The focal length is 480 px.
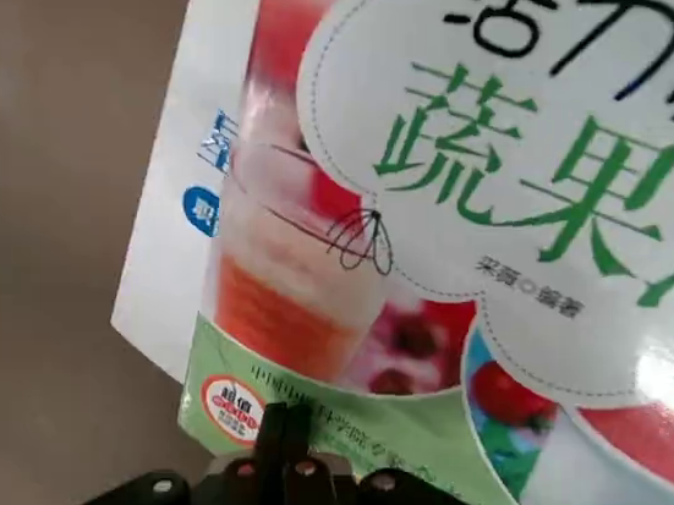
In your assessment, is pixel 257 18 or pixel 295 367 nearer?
pixel 257 18

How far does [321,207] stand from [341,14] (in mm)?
45

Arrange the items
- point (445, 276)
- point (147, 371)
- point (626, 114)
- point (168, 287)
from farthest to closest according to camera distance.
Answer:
point (147, 371)
point (168, 287)
point (445, 276)
point (626, 114)

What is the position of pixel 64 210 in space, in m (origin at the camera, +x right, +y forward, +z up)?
(-0.153, 0.258, 0.023)

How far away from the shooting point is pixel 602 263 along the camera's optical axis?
9.9cm

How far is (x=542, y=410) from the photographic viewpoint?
0.113m

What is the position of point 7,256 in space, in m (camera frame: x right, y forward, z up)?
(-0.215, 0.299, -0.002)

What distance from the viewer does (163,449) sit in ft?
0.971

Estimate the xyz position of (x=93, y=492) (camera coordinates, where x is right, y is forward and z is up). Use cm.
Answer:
(-19.1, 35.9, -18.9)

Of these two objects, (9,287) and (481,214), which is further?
(9,287)

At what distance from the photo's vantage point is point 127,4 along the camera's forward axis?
19.4 centimetres

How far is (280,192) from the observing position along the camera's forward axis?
0.128 metres

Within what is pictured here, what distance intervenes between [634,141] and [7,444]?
50.2 centimetres

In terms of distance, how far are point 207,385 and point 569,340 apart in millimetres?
117

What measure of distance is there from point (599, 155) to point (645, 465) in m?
0.070

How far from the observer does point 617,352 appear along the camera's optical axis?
10.2cm

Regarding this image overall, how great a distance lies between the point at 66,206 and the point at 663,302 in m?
0.270

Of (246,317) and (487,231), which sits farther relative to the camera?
(246,317)

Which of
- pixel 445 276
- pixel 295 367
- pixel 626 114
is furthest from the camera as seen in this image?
pixel 295 367

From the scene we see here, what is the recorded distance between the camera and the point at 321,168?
0.393 feet

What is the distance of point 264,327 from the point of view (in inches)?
5.67

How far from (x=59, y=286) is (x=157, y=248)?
15.2cm

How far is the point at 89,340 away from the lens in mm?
290
